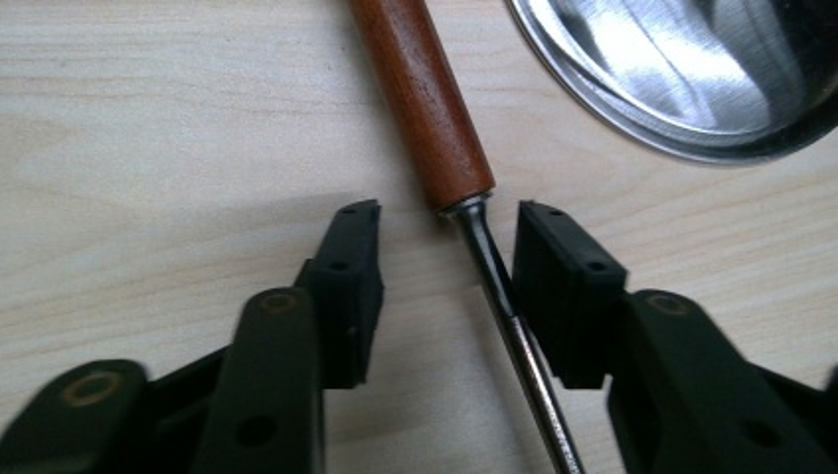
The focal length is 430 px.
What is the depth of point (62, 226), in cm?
9.9
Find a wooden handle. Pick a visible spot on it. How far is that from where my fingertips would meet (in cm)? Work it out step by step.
Where the fingertips would meet: at (455, 265), depth ≈ 11.4 cm
Wooden handle: at (394, 22), depth ≈ 8.9 cm
Forward = object depth - fingertip depth = 8.9 - 11.4 = -2.5 cm
Right of the fingertips ≈ -1.5 cm
Down from the fingertips ≈ -5.2 cm
Straight-line distance = √(forward² + right² + down²) = √((-2.5)² + (-1.5)² + (-5.2)²) = 6.0 cm
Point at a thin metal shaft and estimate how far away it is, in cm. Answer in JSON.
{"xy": [469, 212], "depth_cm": 9.5}
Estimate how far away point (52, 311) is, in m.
0.10
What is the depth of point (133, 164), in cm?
10.3
